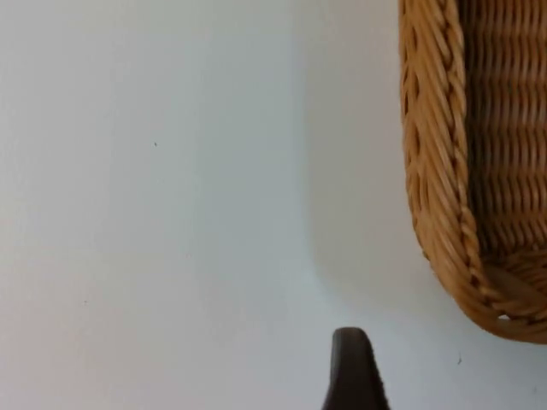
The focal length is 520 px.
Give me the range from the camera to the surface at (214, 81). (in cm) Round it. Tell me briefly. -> The camera is separated from the surface at (214, 81) by 23 cm.
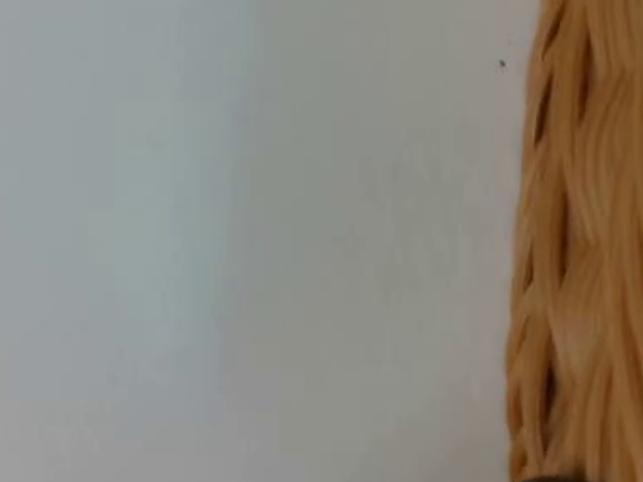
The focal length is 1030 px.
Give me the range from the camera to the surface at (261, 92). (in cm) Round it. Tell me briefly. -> The camera is separated from the surface at (261, 92) by 15 cm.
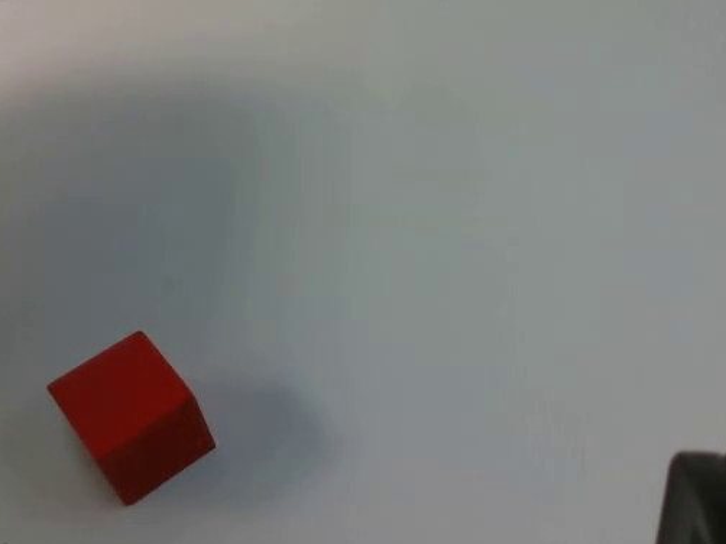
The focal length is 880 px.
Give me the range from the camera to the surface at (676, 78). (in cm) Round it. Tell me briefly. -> The camera is separated from the surface at (676, 78) by 59 cm.
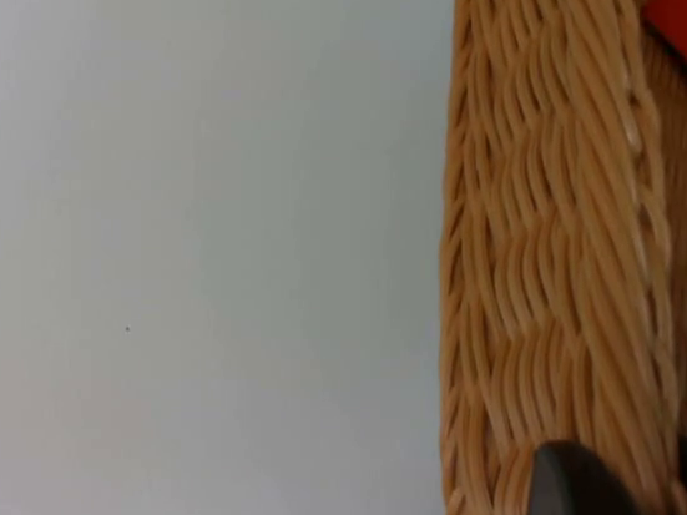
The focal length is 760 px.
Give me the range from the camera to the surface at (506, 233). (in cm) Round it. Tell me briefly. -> The camera is separated from the surface at (506, 233) by 16 cm.
